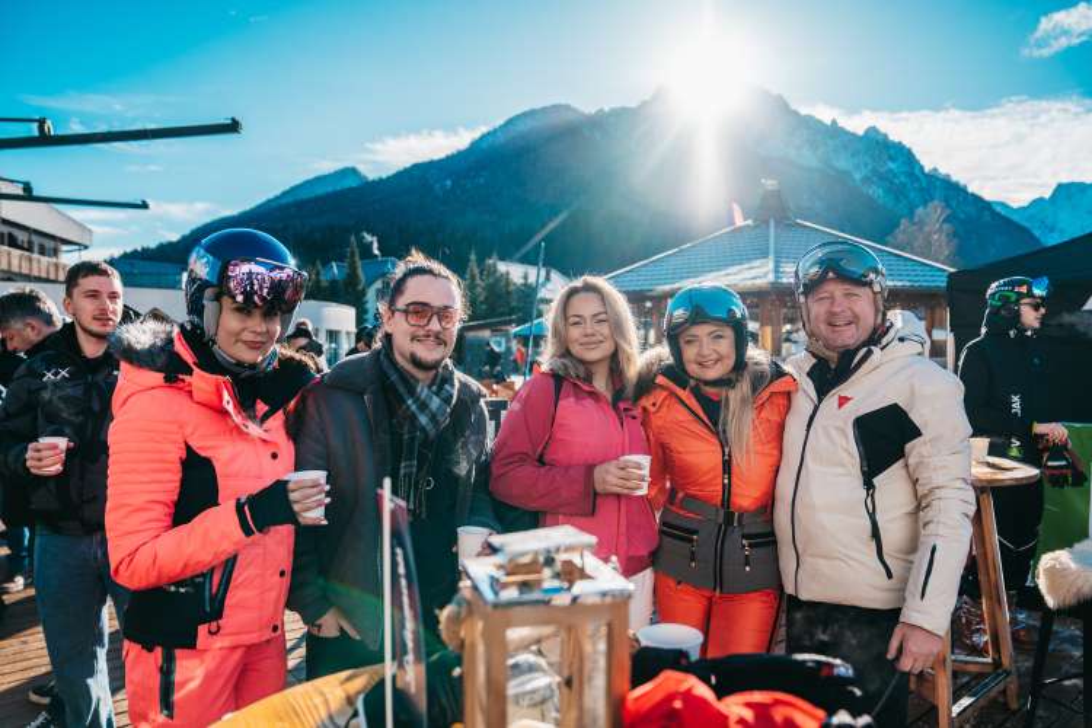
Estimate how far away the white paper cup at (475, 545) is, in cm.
175.0
